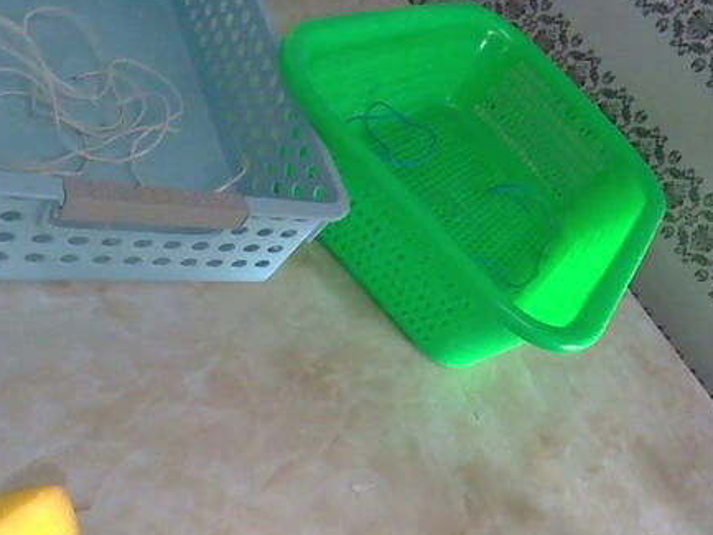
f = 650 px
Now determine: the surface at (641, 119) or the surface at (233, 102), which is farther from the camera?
the surface at (641, 119)

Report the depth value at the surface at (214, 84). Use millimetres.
453 millimetres

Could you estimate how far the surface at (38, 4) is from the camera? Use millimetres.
429 millimetres

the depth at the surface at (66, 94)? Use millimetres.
395 millimetres

